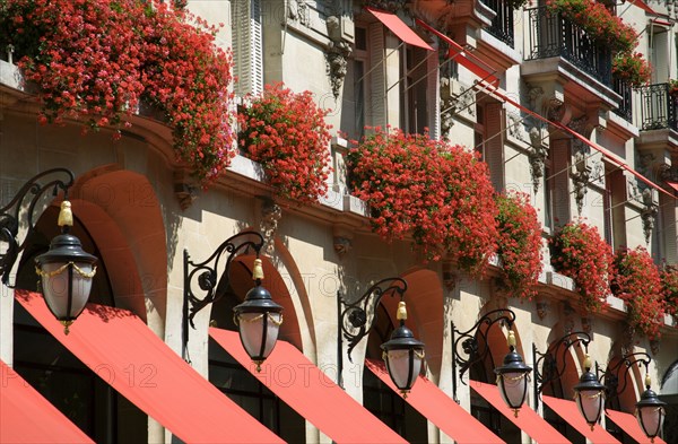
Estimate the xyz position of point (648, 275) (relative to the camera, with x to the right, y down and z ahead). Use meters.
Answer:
(5.45, 0.94, 28.78)

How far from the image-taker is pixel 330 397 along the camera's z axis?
17.8 m

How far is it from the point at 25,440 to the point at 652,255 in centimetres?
2311

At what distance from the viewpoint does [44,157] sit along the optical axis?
48.3ft

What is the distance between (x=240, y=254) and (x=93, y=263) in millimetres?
6037

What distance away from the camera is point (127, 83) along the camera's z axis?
14.6 m

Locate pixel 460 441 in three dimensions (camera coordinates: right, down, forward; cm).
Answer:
(143, 258, 1923)

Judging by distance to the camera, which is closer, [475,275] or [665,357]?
[475,275]

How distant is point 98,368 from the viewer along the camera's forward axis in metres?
14.5

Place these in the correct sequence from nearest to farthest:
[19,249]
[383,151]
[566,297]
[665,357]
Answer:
1. [19,249]
2. [383,151]
3. [566,297]
4. [665,357]

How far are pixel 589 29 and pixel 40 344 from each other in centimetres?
1538

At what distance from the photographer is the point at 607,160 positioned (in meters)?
30.5

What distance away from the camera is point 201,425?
569 inches

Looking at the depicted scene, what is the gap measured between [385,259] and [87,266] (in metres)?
8.93

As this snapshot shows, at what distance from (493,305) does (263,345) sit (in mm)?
10097

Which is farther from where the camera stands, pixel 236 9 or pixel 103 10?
pixel 236 9

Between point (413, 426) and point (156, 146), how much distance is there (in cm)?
750

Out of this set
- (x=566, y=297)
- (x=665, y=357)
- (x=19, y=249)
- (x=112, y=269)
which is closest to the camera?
(x=19, y=249)

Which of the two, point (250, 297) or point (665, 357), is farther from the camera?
point (665, 357)

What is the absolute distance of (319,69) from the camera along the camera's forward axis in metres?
20.0

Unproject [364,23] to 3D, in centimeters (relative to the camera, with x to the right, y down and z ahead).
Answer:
(33, -259, 2128)

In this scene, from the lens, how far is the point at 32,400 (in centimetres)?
1302

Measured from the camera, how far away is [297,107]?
1827 centimetres
